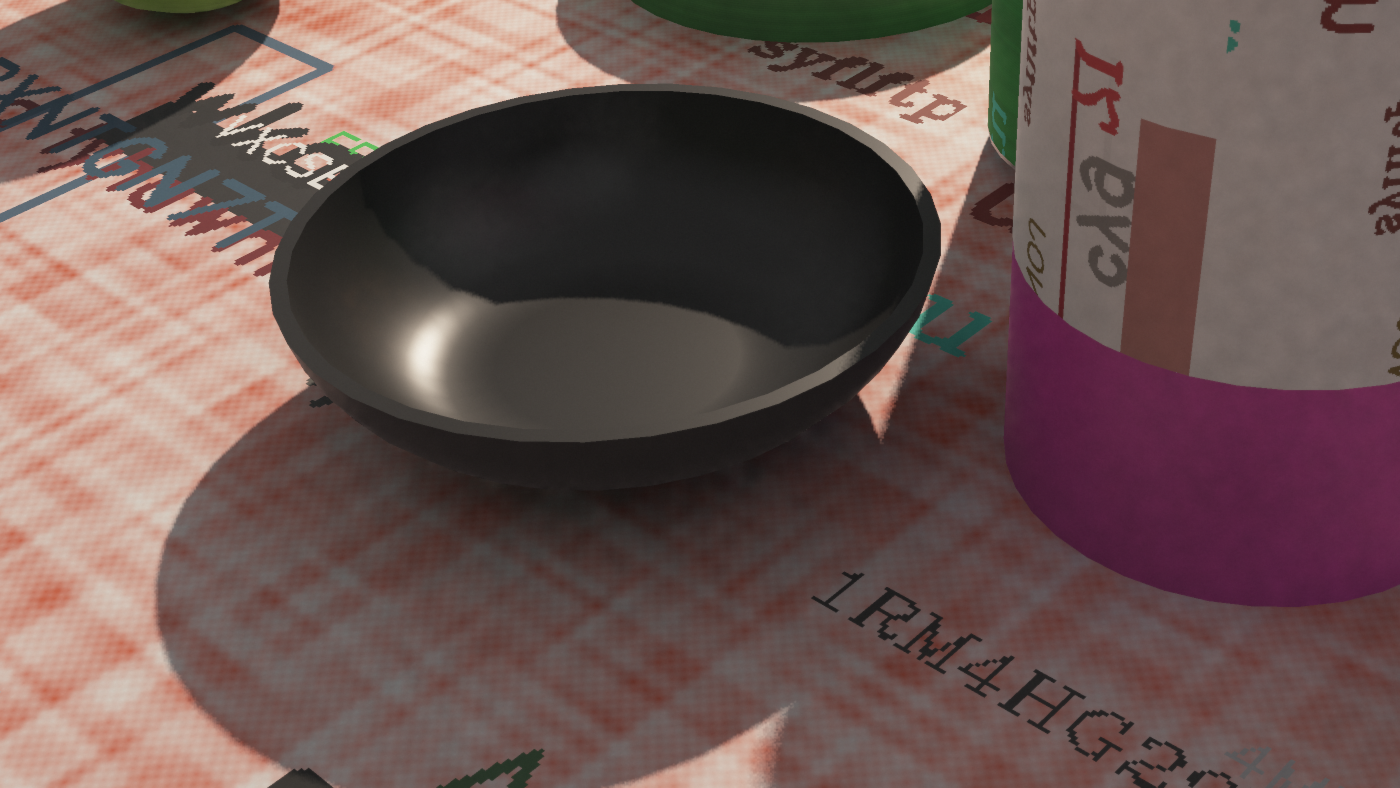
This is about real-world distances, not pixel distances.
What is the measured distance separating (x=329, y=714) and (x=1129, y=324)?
0.127 metres

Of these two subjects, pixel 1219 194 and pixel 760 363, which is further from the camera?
pixel 760 363

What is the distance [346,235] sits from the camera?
0.343 m

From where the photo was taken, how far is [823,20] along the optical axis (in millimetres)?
440

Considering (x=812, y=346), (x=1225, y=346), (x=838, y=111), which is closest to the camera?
(x=1225, y=346)

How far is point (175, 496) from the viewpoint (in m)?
0.319

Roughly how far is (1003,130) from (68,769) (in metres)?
0.216

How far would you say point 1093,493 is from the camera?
0.286m

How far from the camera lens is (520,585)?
296 millimetres

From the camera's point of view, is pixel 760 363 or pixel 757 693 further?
pixel 760 363

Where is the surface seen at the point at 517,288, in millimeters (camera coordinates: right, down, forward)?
(-34, -20, 357)

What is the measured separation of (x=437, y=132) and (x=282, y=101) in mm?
92

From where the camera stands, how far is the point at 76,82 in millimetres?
449

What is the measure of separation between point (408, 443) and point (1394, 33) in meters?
0.151

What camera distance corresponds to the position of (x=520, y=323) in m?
0.348

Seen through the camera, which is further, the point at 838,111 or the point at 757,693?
the point at 838,111

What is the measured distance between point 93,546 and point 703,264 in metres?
0.122

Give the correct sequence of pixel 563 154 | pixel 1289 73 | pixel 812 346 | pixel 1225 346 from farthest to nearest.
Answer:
1. pixel 563 154
2. pixel 812 346
3. pixel 1225 346
4. pixel 1289 73

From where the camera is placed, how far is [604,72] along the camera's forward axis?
0.437m

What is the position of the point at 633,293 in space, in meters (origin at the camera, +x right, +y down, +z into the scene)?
(-0.012, -0.019, 0.354)

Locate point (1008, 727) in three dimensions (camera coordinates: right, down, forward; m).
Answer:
(0.043, 0.047, 0.266)

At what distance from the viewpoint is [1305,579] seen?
279 mm

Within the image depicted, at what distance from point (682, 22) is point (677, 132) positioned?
95 millimetres
